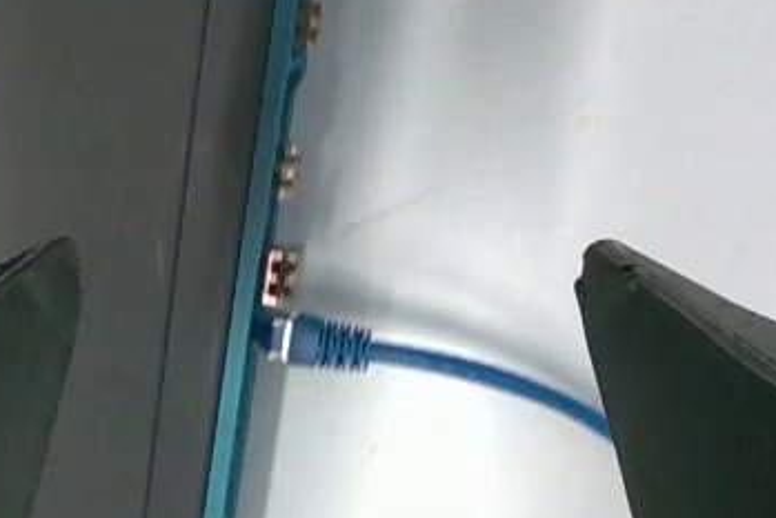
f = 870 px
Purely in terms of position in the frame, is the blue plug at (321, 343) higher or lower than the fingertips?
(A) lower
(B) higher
(A)
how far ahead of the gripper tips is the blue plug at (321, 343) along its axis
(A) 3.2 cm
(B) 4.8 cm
(A)
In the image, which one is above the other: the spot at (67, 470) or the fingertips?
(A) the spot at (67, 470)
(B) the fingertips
(B)
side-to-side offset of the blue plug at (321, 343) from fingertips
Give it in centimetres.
Left: 0.3 cm.
